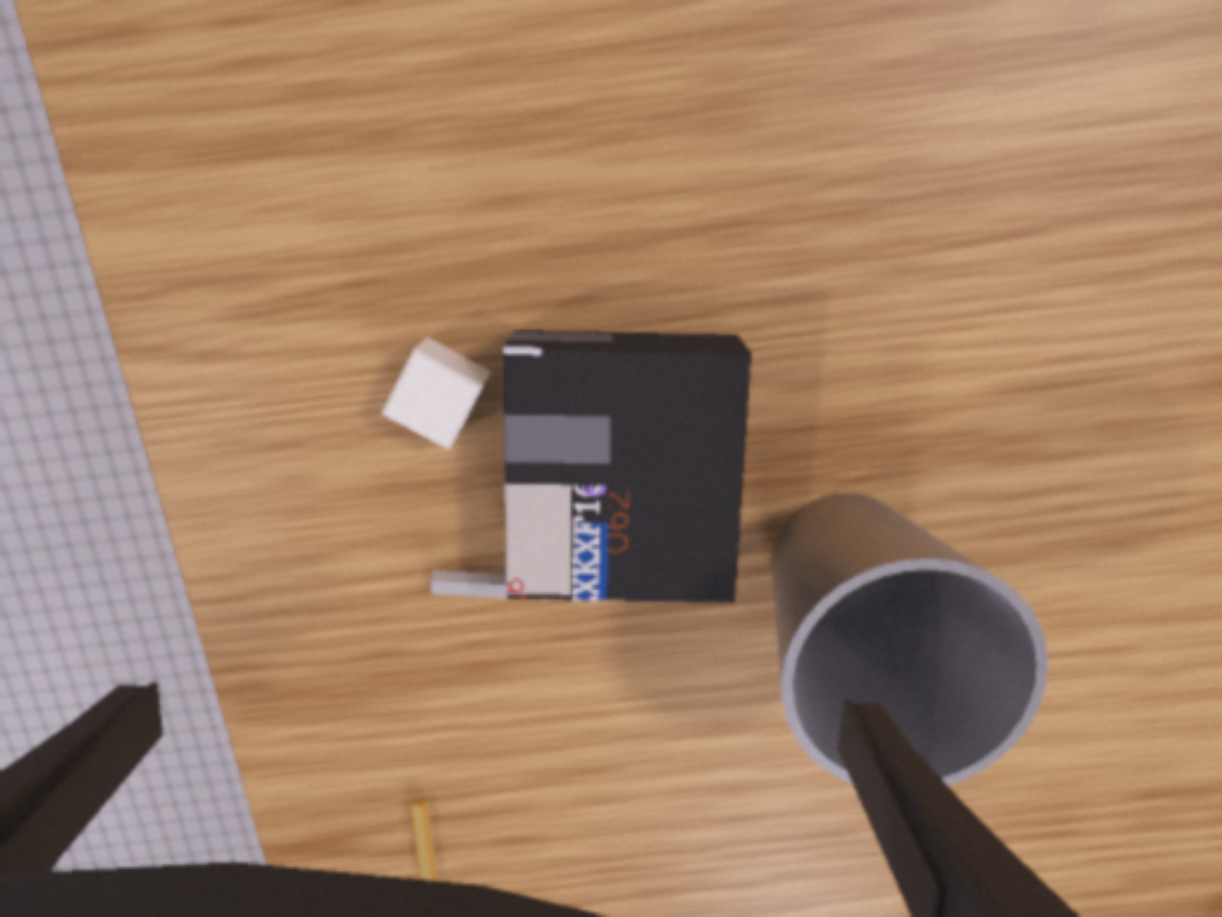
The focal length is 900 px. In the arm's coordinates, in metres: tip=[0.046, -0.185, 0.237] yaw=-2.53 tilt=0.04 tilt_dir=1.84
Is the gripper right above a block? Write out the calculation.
Block: pixel (435, 392)
Spot straight below the gripper: (569, 395)
Offset right in the image ≈ -0.043 m
Offset up in the image ≈ -0.003 m
Image right, in the arm's axes = (cos(yaw), sin(yaw)) = (cos(-2.53), sin(-2.53)) = (-0.819, -0.574)
Image up, in the arm's axes = (-sin(yaw), cos(yaw)) = (0.574, -0.819)
Move = offset right × image right + offset up × image up = -0.043 × (-0.819, -0.574) + (-0.003) × (0.574, -0.819) = (0.033, 0.027) m
Target = tip + move = (0.046, -0.185) + (0.033, 0.027) = (0.079, -0.158) m
Length of the move = √(0.033² + 0.027²) = 0.043 m
Lined up (within 0.02 m)? 0.043 ≥ 0.02, so no
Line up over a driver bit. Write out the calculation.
Driver bit: pixel (468, 583)
Spot straight below the gripper: (569, 395)
Offset right in the image ≈ -0.036 m
Offset up in the image ≈ -0.075 m
Image right, in the arm's axes = (cos(yaw), sin(yaw)) = (cos(-2.53), sin(-2.53)) = (-0.819, -0.574)
Image up, in the arm's axes = (-sin(yaw), cos(yaw)) = (0.574, -0.819)
Move = offset right × image right + offset up × image up = -0.036 × (-0.819, -0.574) + (-0.075) × (0.574, -0.819) = (-0.014, 0.082) m
Target = tip + move = (0.046, -0.185) + (-0.014, 0.082) = (0.032, -0.103) m
Length of the move = √((-0.014)² + 0.082²) = 0.083 m
Lined up before moving (within 0.02 m)? 0.083 ≥ 0.02, so no
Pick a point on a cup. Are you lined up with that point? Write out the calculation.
Cup: pixel (900, 636)
Spot straight below the gripper: (569, 395)
Offset right in the image ≈ 0.113 m
Offset up in the image ≈ -0.083 m
Image right, in the arm's axes = (cos(yaw), sin(yaw)) = (cos(-2.53), sin(-2.53)) = (-0.819, -0.574)
Image up, in the arm's axes = (-sin(yaw), cos(yaw)) = (0.574, -0.819)
Move = offset right × image right + offset up × image up = 0.113 × (-0.819, -0.574) + (-0.083) × (0.574, -0.819) = (-0.140, 0.003) m
Target = tip + move = (0.046, -0.185) + (-0.140, 0.003) = (-0.094, -0.182) m
Length of the move = √((-0.140)² + 0.003²) = 0.140 m
Lined up (within 0.02 m)? 0.140 ≥ 0.02, so no
